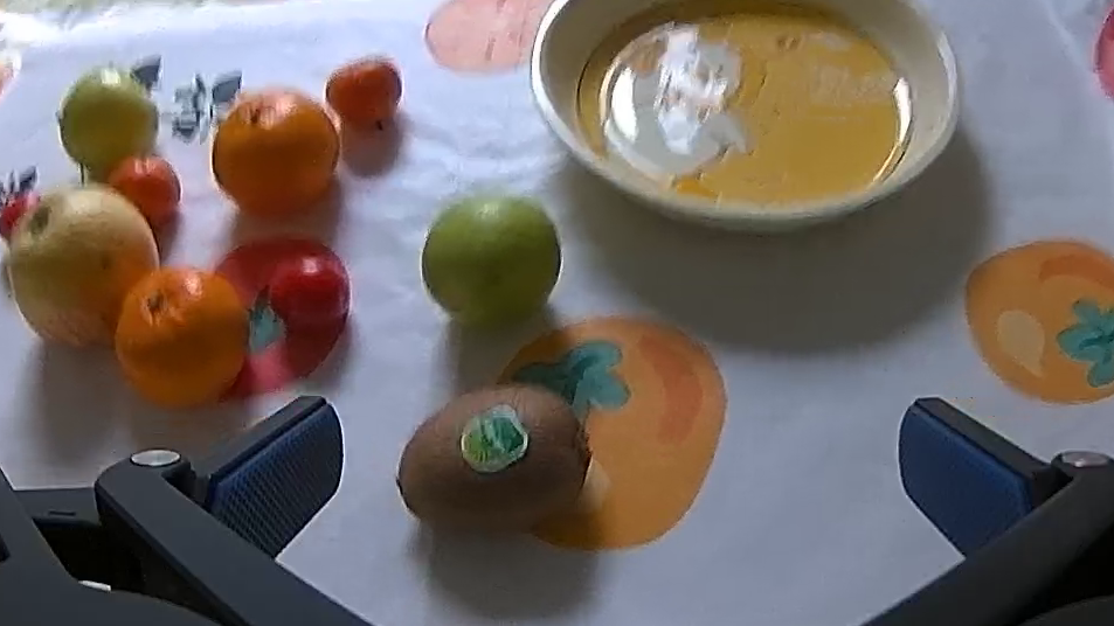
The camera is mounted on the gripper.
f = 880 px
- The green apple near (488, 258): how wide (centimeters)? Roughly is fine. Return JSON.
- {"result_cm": 5}
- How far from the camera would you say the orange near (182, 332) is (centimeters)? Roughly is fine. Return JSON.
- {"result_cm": 30}
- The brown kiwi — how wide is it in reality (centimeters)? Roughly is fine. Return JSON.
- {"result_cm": 6}
